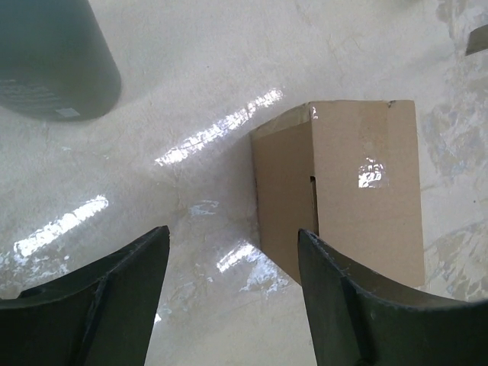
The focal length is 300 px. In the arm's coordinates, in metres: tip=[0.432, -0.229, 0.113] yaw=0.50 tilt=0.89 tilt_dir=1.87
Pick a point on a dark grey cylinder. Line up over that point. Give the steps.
Dark grey cylinder: pixel (53, 57)
Going straight down, the gripper lands at: (208, 217)
Gap right in the picture ≈ -0.077 m
Gap up in the picture ≈ 0.075 m
Picture right, in the arm's axes = (cos(yaw), sin(yaw)) = (cos(0.50), sin(0.50)) = (0.878, 0.479)
Picture up, in the arm's axes = (-sin(yaw), cos(yaw)) = (-0.479, 0.878)
Move = gap right * picture right + gap up * picture up = -0.077 * (0.878, 0.479) + 0.075 * (-0.479, 0.878) = (-0.104, 0.029) m
Target = tip + move = (0.432, -0.229) + (-0.104, 0.029) = (0.328, -0.200) m
Distance to move = sqrt((-0.104)^2 + 0.029^2) = 0.108 m
Lined up before moving (within 0.02 m)? 0.108 >= 0.02, so no
